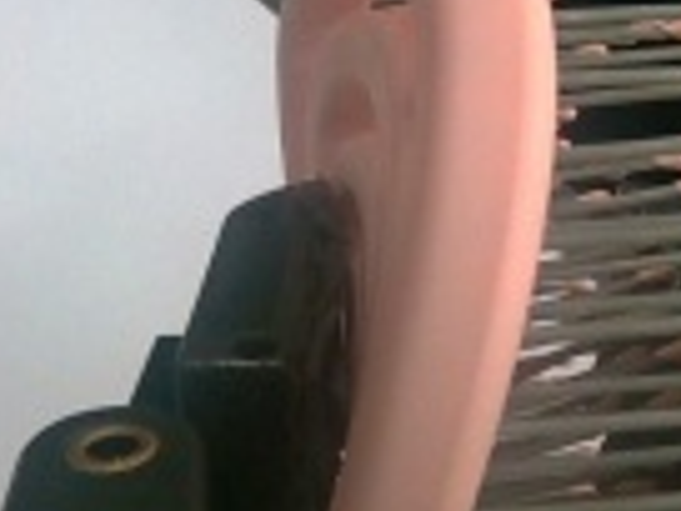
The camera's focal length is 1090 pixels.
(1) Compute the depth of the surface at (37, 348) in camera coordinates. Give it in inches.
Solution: 13.0 inches
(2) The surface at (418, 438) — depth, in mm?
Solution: 61 millimeters
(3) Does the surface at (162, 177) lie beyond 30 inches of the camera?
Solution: No
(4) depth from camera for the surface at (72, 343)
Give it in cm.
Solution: 33.6 centimeters
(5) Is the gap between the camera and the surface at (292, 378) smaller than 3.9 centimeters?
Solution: No
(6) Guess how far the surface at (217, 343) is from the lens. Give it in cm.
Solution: 8.2 centimeters
